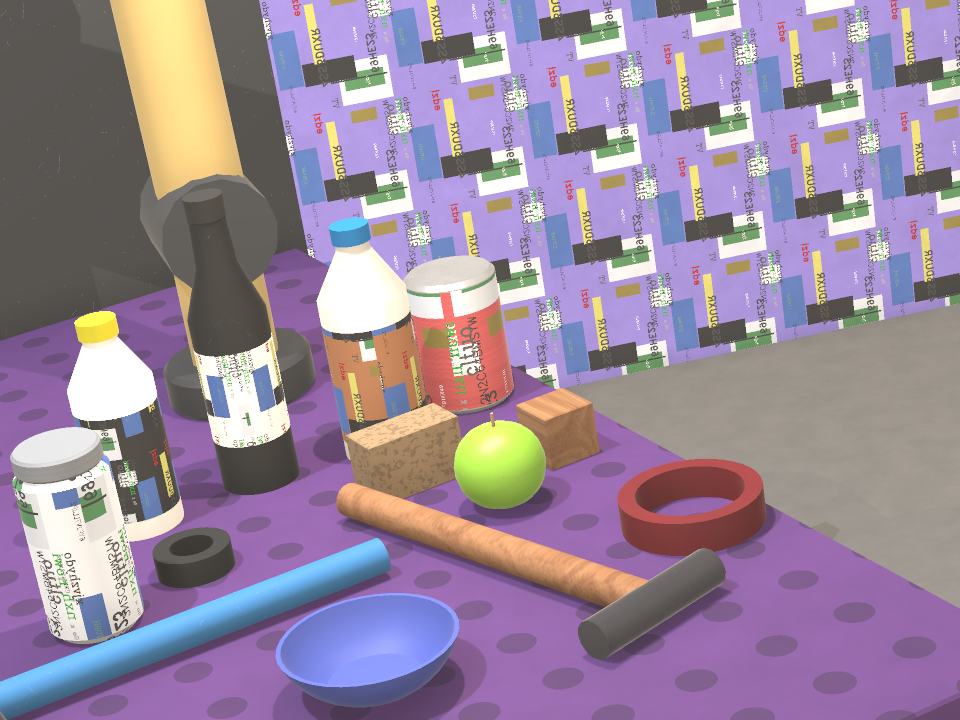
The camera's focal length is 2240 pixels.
Need depth of the spot at pixel x=857, y=10 from the camera. [m] Digits only. 4.10
From the camera's point of view, which is nearer: the spot at pixel x=658, y=235 or the cube at pixel x=561, y=426? cube at pixel x=561, y=426
Need depth of the bottle at pixel x=367, y=333 from the camera. [m] Digits only. 1.67
Tell me the distance from the viewpoint to the spot at pixel x=587, y=495. [m] Digits only. 1.61
From this vantage point, how far off is the box at pixel x=406, y=452 (m)? Digits only. 1.64
How much distance separates the camera from the spot at pixel x=653, y=561 (m)? Digits only. 1.50
Which sits further from the lens, the spot at pixel x=417, y=283 or the spot at pixel x=717, y=527? spot at pixel x=417, y=283
